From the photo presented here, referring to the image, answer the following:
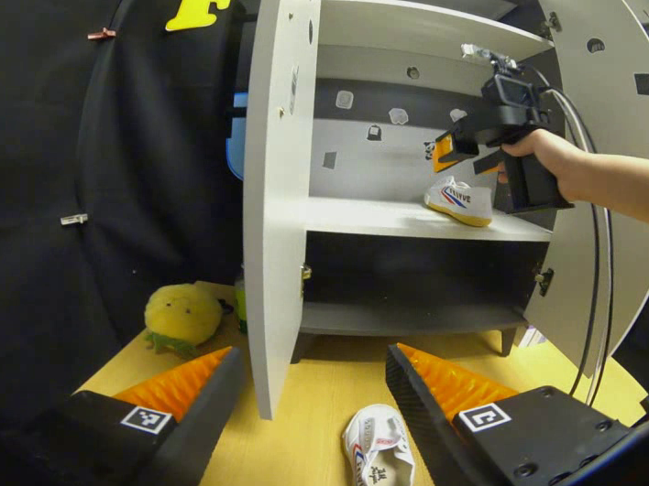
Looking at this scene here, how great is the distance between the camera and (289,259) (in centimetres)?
29.5

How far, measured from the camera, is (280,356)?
29.2 cm

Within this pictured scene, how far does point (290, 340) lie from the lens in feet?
1.170

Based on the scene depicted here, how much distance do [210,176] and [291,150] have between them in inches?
23.87

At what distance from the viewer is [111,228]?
0.767 m

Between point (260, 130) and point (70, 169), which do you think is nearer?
point (260, 130)

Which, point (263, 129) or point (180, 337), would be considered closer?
point (263, 129)

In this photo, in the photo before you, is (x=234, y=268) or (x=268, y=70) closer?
(x=268, y=70)

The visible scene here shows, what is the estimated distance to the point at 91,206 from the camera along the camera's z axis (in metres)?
0.711

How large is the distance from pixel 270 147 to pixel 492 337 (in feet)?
2.329

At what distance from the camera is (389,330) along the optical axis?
47.0 cm

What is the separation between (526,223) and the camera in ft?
1.680

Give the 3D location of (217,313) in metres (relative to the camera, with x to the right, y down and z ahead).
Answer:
(-0.225, 0.177, 0.584)

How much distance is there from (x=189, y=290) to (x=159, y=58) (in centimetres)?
80.5

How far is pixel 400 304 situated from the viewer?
1.816 ft

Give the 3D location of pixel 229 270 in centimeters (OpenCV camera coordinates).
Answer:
(-28.9, 10.0, 86.3)

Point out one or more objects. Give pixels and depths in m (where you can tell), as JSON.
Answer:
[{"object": "wooden floor", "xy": [296, 449]}, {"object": "yellow plush toy", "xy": [182, 316], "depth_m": 0.508}, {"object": "white shoe", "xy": [459, 201], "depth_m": 0.498}]

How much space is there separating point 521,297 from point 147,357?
784 millimetres
